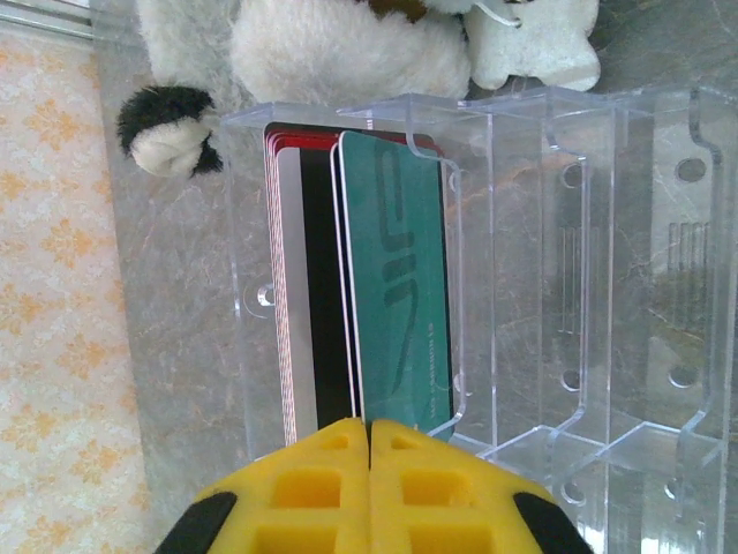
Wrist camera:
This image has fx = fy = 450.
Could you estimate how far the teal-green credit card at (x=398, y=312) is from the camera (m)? 0.108
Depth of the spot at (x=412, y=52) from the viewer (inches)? 5.6
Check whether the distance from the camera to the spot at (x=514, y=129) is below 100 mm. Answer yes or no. no
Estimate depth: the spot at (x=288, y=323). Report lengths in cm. 10.8
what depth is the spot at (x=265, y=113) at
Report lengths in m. 0.131
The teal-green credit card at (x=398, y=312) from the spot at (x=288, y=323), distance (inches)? 1.0
